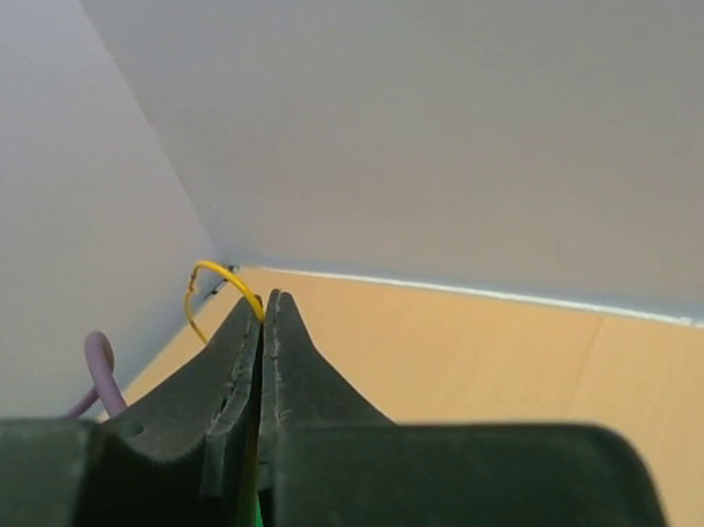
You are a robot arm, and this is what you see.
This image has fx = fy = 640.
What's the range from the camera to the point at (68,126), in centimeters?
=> 74.5 centimeters
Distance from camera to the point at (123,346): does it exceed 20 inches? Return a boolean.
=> True
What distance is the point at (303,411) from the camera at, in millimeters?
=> 82 millimeters
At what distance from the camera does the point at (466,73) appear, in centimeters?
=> 56.6 centimeters
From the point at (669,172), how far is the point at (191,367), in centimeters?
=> 52.7 centimeters
